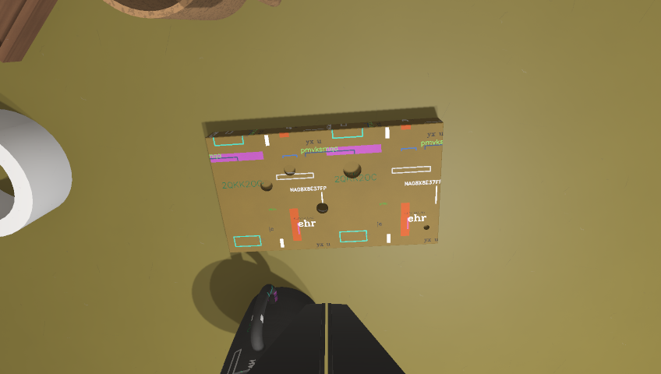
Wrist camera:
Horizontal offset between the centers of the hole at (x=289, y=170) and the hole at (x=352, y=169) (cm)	5.5
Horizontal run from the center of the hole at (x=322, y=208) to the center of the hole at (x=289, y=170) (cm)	4.7
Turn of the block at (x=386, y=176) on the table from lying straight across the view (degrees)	4
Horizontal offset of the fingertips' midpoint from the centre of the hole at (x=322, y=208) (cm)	6.6
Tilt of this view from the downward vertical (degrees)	23
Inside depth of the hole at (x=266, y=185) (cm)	0.5
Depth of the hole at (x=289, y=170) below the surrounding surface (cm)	0.3
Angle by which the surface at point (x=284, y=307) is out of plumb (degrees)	3
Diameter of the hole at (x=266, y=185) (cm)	1.1
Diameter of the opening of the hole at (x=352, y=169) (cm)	1.6
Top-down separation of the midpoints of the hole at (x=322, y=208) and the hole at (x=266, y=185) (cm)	5.5
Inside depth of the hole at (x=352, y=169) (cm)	0.7
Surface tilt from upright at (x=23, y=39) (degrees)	0
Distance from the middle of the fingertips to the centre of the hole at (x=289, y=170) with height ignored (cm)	5.0
